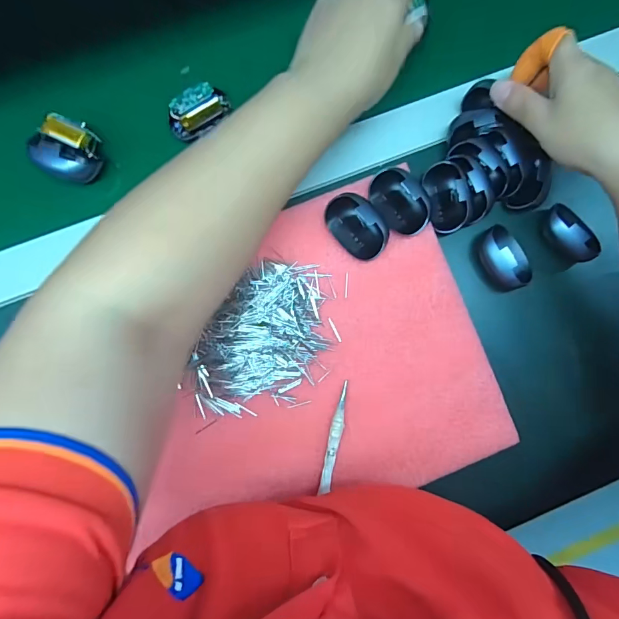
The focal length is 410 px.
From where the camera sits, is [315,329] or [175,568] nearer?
[175,568]

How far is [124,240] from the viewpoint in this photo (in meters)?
0.22

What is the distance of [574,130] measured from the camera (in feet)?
0.93

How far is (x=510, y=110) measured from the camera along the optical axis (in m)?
0.33

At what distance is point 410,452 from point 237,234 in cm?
22.7

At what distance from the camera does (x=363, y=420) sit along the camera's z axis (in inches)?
13.57

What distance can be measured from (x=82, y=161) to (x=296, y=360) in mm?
237

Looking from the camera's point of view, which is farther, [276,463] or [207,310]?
[276,463]

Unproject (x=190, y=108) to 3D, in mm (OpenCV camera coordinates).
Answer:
(-96, -165, 357)

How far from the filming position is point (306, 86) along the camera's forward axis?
0.27 metres

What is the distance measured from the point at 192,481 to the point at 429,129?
0.36 meters

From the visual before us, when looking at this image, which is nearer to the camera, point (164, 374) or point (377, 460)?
point (164, 374)

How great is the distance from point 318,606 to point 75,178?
358 mm

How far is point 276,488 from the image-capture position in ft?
1.09

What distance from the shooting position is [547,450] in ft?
1.13

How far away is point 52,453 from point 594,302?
0.42 meters

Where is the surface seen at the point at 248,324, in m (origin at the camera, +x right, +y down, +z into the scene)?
(-0.049, 0.013, 0.342)

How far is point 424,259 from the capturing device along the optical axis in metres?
0.35

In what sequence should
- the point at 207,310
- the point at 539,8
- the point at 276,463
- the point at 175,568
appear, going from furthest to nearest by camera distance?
1. the point at 539,8
2. the point at 276,463
3. the point at 207,310
4. the point at 175,568

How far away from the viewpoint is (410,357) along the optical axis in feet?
1.14

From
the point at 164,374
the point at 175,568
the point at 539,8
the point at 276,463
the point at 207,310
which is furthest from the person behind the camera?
the point at 539,8

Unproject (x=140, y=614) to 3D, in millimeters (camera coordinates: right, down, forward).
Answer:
(-71, 128, 170)
